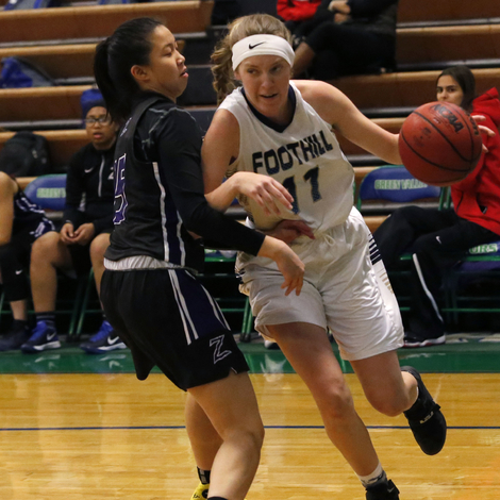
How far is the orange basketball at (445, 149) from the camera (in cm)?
533.7
